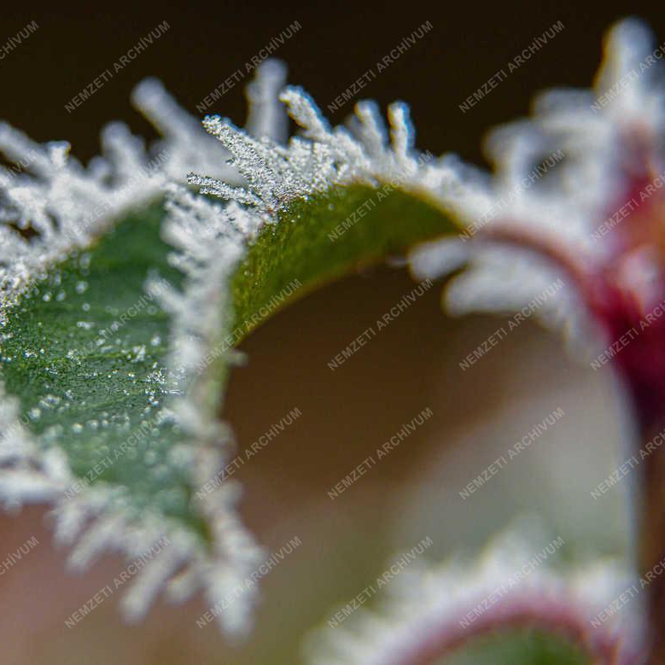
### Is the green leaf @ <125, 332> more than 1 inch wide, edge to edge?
No.

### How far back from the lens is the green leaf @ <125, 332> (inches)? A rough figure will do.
2

